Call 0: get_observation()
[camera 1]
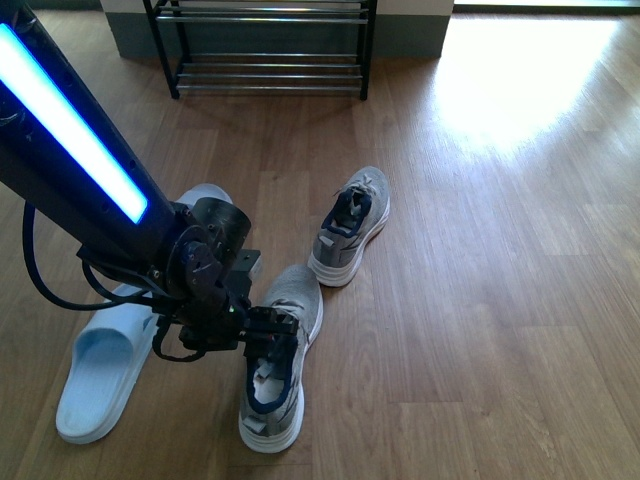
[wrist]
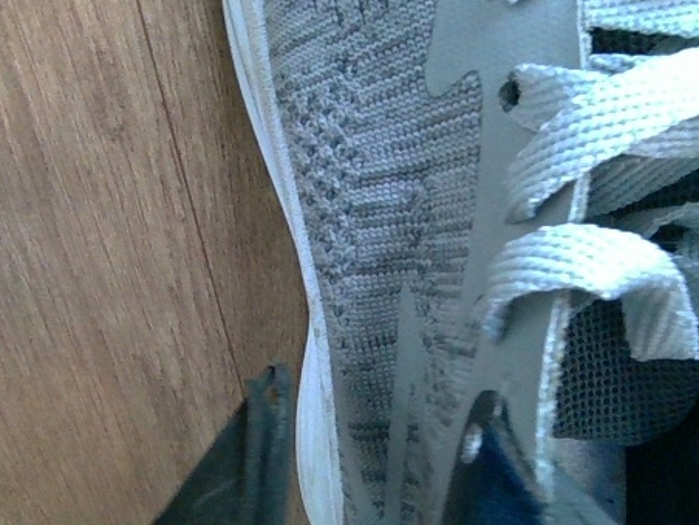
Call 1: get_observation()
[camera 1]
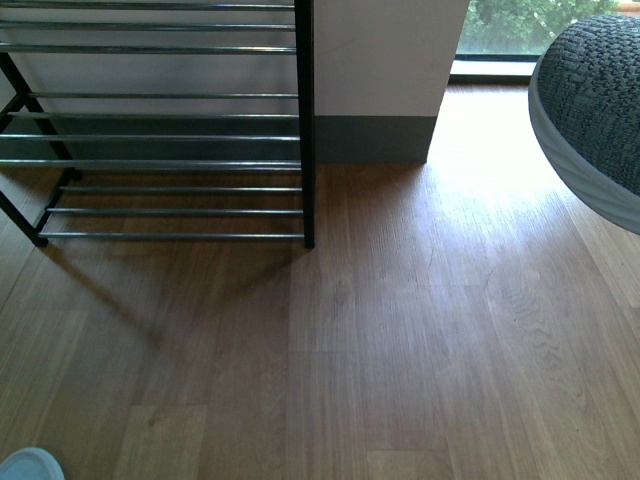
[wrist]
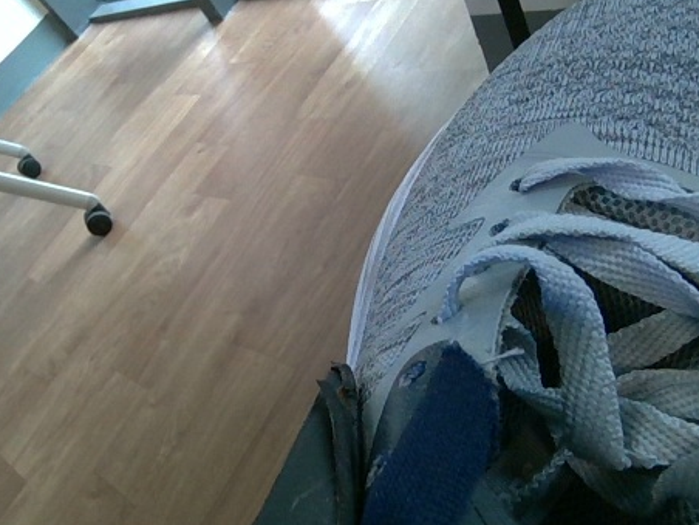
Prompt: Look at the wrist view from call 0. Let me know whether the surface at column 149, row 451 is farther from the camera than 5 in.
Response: yes

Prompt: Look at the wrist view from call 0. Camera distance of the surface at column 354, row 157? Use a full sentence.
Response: The camera sees the surface at column 354, row 157 at a depth of 3.8 in.

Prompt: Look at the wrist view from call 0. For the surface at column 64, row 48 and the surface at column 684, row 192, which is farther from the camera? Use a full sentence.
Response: From the camera's viewpoint, the farther of the surface at column 64, row 48 and the surface at column 684, row 192 is the surface at column 64, row 48.

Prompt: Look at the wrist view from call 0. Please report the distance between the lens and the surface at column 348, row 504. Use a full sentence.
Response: The depth of the surface at column 348, row 504 is 4.5 in.

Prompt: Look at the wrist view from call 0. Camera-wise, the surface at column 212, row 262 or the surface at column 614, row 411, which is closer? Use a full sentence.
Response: Comparing the surface at column 212, row 262 with the surface at column 614, row 411, the nearer to the camera is the surface at column 614, row 411.

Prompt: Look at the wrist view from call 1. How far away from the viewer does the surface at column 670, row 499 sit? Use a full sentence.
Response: The photo places the surface at column 670, row 499 at a depth of 3.6 in.

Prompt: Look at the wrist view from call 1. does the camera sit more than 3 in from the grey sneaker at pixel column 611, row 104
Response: yes

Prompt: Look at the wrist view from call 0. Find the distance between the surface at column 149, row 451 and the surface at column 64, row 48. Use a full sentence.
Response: The Euclidean distance from the surface at column 149, row 451 to the surface at column 64, row 48 measures 4.1 in.

